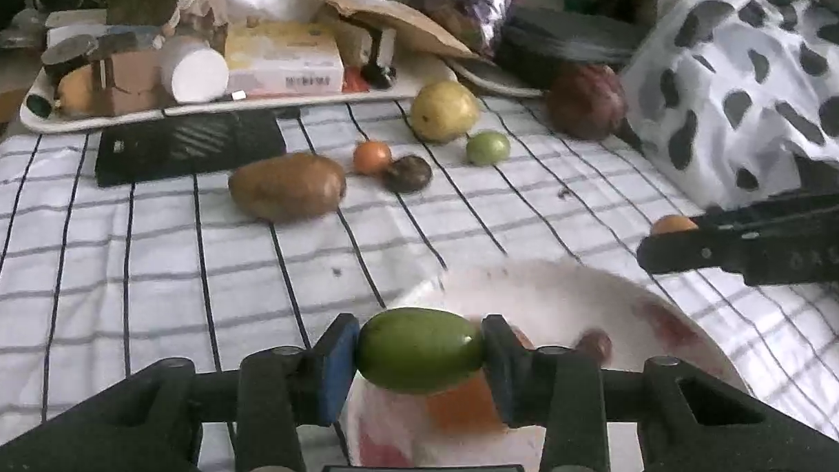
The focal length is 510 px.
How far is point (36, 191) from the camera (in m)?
0.291
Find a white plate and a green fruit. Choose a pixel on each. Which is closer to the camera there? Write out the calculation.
White plate: pixel (553, 302), depth ~ 27.4 cm
Green fruit: pixel (408, 349), depth ~ 13.5 cm
Comparison: 13.5 < 27.4
Closer to the camera: green fruit
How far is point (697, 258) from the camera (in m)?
0.168
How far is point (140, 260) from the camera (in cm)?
26.8
